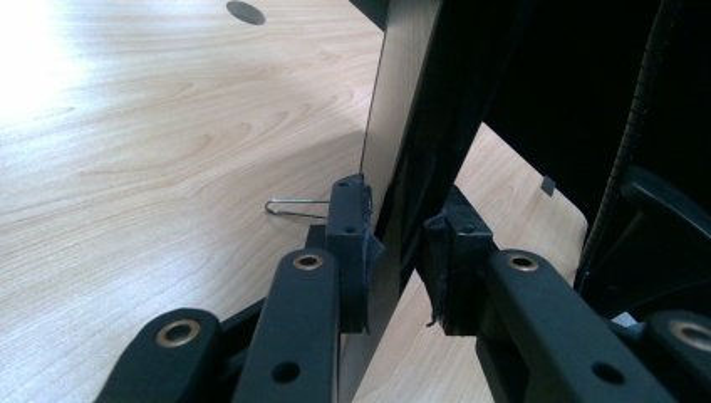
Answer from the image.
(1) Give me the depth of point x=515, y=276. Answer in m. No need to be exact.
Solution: 0.07 m.
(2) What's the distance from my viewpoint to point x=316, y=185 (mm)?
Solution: 329 mm.
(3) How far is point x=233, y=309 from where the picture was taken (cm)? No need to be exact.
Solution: 23 cm.
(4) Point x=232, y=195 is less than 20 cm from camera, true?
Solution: No.
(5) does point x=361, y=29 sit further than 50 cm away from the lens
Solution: Yes.
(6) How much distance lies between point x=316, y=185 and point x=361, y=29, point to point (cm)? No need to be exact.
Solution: 38 cm.
